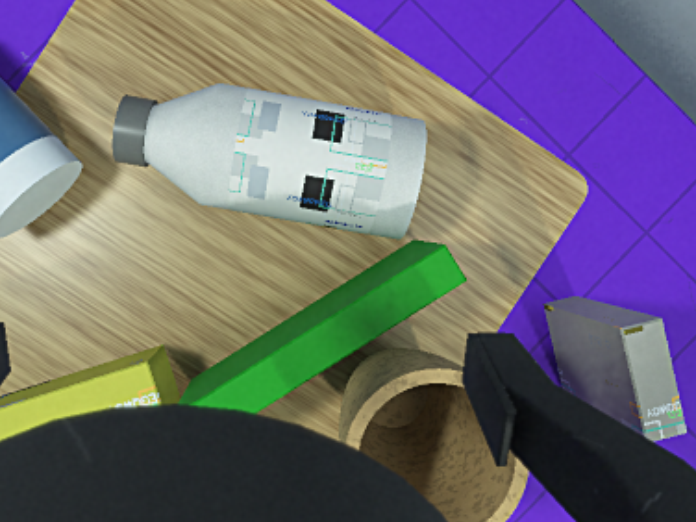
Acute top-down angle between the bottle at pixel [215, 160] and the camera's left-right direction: 10°
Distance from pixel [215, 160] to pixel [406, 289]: 9 centimeters
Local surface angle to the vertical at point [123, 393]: 90°
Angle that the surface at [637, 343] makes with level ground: 1°
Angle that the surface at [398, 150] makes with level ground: 19°
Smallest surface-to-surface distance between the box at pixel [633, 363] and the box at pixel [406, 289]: 6 centimeters
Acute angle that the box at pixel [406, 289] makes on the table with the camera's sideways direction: 32°
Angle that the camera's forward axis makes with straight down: 7°
